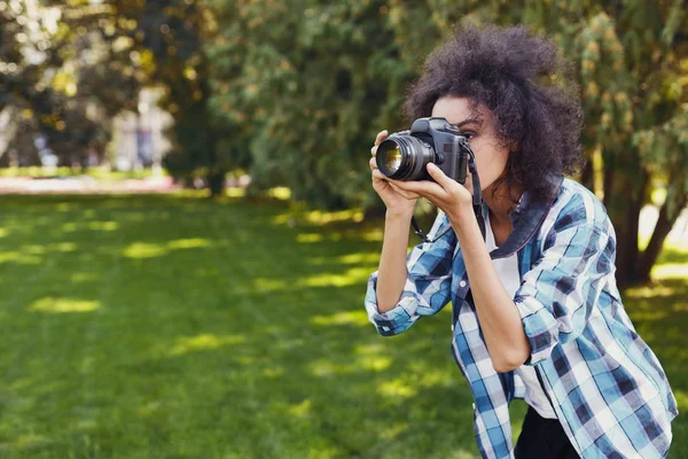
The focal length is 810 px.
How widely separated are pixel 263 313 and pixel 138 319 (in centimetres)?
110

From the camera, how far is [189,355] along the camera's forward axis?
232 inches

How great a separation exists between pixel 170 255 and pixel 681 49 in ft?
23.7

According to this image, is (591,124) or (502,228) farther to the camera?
(591,124)

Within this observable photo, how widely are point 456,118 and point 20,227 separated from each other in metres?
14.5

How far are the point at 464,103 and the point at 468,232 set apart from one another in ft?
1.10

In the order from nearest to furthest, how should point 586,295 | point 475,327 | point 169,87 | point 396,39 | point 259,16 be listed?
1. point 586,295
2. point 475,327
3. point 396,39
4. point 259,16
5. point 169,87

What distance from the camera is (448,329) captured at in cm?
662

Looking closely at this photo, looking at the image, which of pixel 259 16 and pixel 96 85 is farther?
pixel 96 85

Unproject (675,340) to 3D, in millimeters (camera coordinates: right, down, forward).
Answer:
(2590, 863, 6312)

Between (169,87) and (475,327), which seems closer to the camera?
(475,327)

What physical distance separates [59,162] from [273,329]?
19.4 meters

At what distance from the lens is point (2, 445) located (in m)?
4.20

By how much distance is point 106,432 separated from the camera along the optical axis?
4359 mm

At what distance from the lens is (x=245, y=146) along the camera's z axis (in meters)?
18.4

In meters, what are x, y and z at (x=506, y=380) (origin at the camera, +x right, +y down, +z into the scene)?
(0.42, 0.39, 2.10)

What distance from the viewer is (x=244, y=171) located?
19.7 m

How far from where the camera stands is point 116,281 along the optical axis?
358 inches

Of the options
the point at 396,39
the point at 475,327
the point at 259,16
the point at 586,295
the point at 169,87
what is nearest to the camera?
the point at 586,295

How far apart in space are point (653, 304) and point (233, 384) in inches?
176

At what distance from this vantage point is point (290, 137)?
10547 millimetres

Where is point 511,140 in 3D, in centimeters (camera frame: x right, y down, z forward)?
(37, -20, 178)

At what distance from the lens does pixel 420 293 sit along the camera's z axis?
2.04 metres
